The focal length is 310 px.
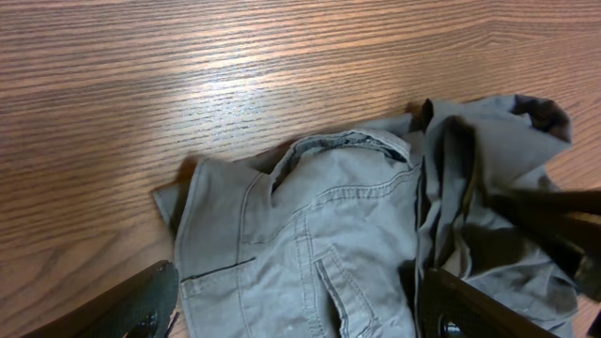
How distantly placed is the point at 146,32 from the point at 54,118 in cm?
7.3

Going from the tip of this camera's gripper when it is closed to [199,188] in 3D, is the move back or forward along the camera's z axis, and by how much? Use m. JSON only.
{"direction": "forward", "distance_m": 0.095}

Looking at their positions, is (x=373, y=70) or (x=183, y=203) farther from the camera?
(x=373, y=70)

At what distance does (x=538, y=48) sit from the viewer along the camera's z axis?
32.5cm

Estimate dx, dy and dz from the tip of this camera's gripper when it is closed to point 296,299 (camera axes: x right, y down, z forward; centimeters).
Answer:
(-0.3, 6.7, 14.0)

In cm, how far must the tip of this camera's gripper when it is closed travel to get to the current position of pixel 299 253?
13.8

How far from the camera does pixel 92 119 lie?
0.590 ft

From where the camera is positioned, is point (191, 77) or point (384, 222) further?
point (384, 222)

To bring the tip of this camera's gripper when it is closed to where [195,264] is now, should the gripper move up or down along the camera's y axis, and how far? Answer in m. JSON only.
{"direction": "down", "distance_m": 0.028}

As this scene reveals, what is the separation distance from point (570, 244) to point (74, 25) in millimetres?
301

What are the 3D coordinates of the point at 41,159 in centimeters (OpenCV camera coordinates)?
(-14.9, -0.6, 17.3)

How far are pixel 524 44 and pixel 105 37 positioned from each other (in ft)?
1.237

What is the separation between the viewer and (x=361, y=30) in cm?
23.9

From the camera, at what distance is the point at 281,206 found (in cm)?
20.3

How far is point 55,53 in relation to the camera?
0.168m

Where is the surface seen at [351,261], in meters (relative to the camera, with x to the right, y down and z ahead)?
(0.041, 0.075, 0.248)

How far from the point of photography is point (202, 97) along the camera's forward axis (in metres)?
0.201

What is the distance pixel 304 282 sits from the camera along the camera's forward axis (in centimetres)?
23.5

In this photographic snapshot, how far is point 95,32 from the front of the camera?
174 millimetres

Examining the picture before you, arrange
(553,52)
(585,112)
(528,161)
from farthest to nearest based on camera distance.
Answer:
(585,112), (553,52), (528,161)

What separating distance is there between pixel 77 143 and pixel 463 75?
315 millimetres

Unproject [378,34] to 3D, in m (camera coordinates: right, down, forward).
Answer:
(0.063, -0.110, 0.246)

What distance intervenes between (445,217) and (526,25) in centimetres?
22.1

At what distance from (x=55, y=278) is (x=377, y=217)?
224mm

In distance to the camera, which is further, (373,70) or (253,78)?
(373,70)

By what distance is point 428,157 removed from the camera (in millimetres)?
269

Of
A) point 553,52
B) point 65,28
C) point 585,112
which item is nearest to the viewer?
point 65,28
